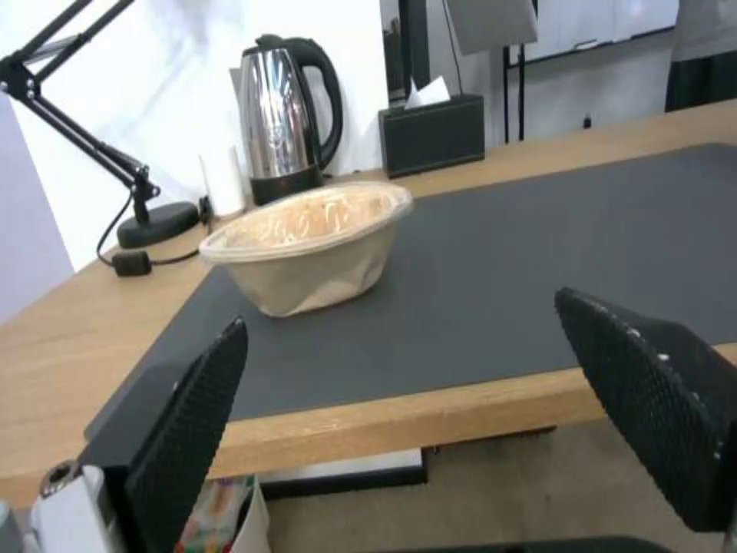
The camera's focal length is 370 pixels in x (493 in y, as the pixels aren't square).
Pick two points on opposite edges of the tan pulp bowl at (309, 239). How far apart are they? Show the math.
Physical size ≈ 12.3 cm
Opposite edges: (297, 194), (328, 305)
Size in the image = sqrt((328 - 297)^2 + (305 - 194)^2) = 115 px
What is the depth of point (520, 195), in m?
0.526
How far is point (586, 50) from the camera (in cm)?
240.4
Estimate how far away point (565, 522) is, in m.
1.054
